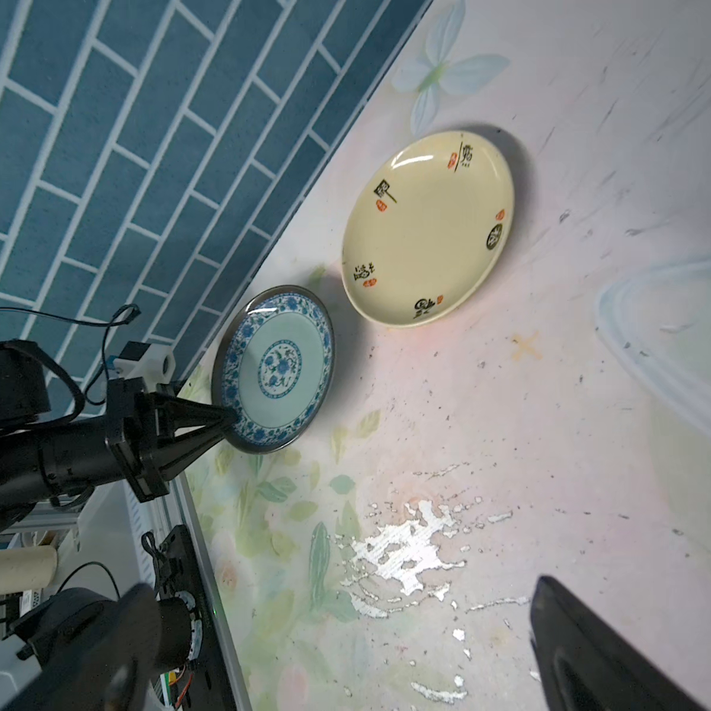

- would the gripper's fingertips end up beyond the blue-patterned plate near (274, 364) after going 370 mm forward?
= Yes.
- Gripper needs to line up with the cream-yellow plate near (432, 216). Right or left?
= right
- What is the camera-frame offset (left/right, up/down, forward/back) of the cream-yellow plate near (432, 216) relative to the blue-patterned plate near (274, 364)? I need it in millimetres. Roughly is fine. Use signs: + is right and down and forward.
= (137, -114, -49)
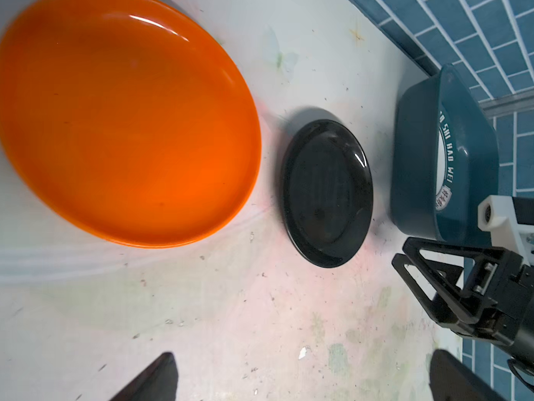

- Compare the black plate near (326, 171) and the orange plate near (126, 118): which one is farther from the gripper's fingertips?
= black plate
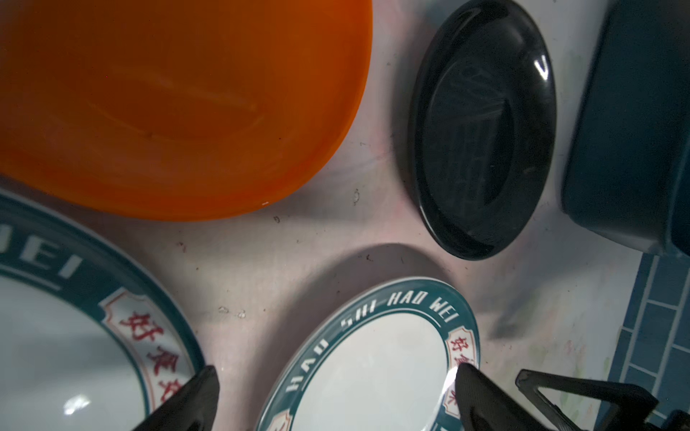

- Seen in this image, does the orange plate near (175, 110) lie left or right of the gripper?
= left
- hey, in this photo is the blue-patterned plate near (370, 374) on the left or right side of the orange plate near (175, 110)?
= right
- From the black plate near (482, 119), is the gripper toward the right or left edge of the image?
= left
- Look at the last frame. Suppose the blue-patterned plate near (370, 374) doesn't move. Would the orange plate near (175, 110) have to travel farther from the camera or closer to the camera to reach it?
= farther
